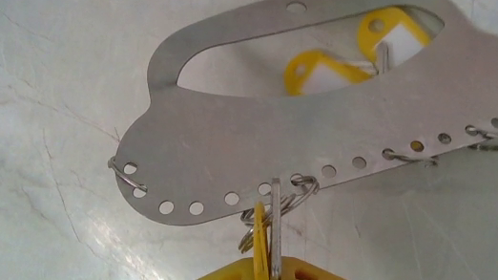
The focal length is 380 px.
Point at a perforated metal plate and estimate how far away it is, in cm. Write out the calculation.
Pixel: (200, 147)
Opposite edges: (120, 143), (497, 36)
Apparent size = √((497 − 120)² + (143 − 36)²) = 392 px
True size ≈ 15.4 cm
Depth = focal length × true size / apparent size = 380 × 15.4 / 392 = 14.9 cm
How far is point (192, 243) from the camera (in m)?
0.164
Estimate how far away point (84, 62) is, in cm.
19.2
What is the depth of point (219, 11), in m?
0.178
